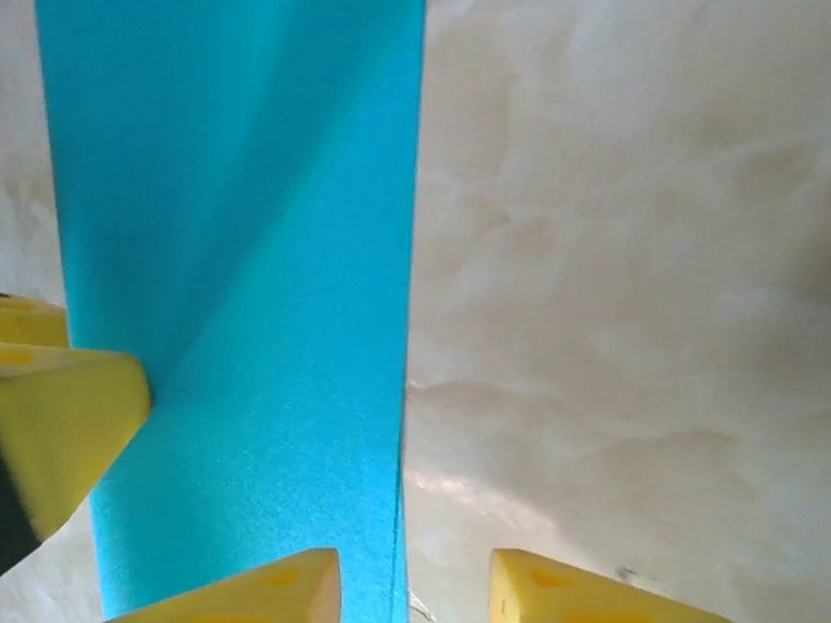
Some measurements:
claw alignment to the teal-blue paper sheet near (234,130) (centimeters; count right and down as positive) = [-4, -6]
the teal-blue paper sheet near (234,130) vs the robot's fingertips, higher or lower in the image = higher
